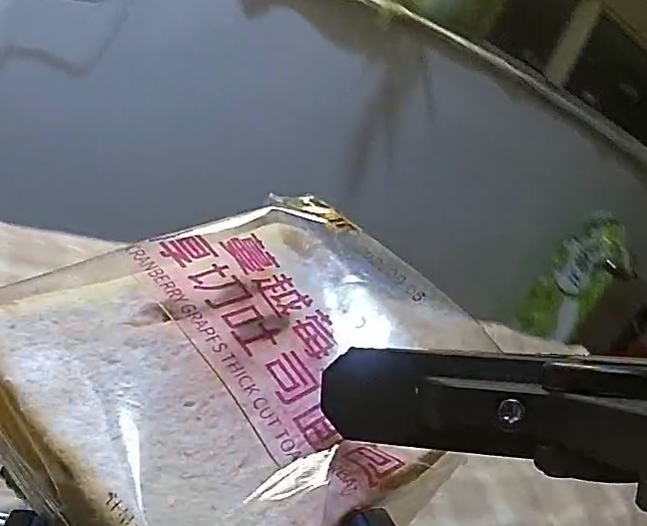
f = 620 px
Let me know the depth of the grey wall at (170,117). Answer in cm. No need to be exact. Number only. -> 75
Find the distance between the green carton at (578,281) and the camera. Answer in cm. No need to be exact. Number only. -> 100
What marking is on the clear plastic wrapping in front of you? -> Pinkish-red Chinese and English lettering
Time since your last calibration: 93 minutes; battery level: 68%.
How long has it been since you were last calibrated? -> It has been 93 minutes since my last calibration.
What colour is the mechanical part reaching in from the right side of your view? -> Black
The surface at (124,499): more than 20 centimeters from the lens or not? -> No.
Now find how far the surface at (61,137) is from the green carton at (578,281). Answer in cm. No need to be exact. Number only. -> 83
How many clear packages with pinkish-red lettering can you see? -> One
